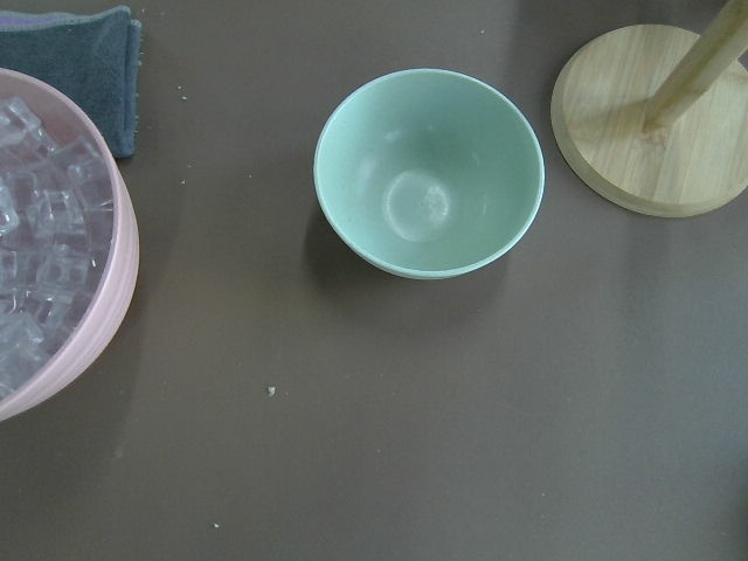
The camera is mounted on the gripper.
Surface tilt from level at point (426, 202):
2°
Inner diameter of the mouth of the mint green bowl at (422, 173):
125 mm
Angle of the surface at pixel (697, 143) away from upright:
89°
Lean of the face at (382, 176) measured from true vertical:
67°
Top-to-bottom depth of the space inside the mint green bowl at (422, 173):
46 mm
